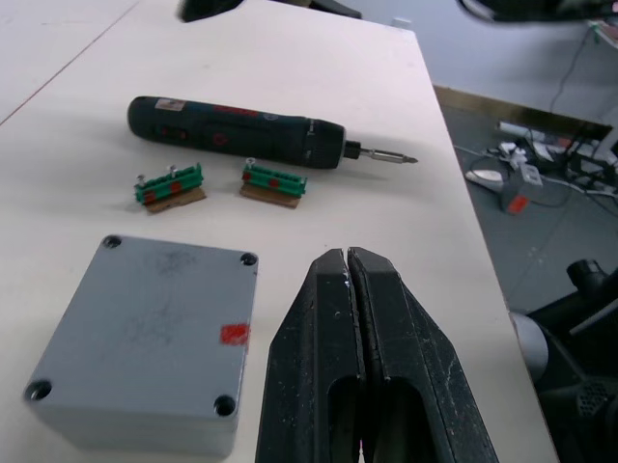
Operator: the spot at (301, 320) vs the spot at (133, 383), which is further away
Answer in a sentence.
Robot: The farther one is the spot at (133, 383).
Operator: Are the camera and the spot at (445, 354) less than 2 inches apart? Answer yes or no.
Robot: No.
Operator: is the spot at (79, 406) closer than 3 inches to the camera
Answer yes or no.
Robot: No.
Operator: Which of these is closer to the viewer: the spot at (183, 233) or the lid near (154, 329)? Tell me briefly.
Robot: the lid near (154, 329)
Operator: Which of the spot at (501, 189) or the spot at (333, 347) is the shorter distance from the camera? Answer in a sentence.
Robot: The spot at (333, 347) is nearer.
